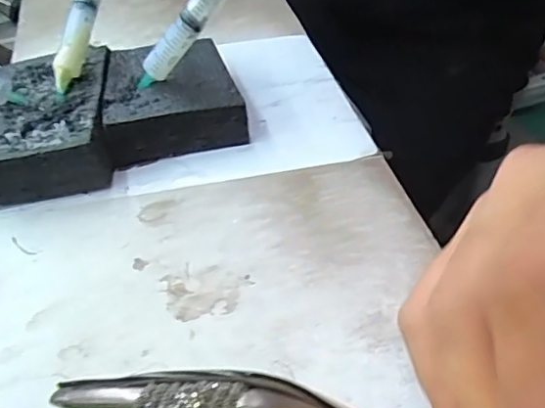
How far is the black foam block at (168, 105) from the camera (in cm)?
38.1
